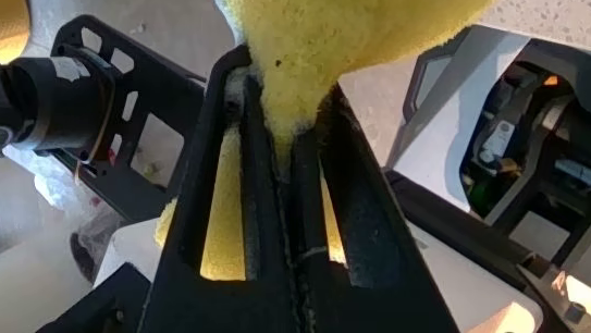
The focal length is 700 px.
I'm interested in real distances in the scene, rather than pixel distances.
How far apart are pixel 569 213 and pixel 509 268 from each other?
0.607 m

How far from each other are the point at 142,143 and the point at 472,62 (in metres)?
0.665

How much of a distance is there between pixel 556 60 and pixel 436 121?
223 mm

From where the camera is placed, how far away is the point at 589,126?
1091mm

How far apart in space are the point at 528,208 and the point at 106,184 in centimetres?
68.3

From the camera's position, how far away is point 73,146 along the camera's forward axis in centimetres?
65.6

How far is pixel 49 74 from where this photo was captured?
60.9 cm

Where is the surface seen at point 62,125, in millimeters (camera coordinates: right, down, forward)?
(-216, -37, 623)

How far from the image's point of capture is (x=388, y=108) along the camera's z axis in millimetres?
1551

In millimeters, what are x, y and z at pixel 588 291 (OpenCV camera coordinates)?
(462, 197, 1220)

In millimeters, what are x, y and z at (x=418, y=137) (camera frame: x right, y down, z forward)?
(206, -53, 1263)

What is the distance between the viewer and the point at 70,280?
7.369 ft

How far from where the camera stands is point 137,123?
66.2 cm

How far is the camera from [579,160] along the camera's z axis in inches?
43.59

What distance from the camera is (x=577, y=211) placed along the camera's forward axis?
42.41 inches

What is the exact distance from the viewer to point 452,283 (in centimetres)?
51.4
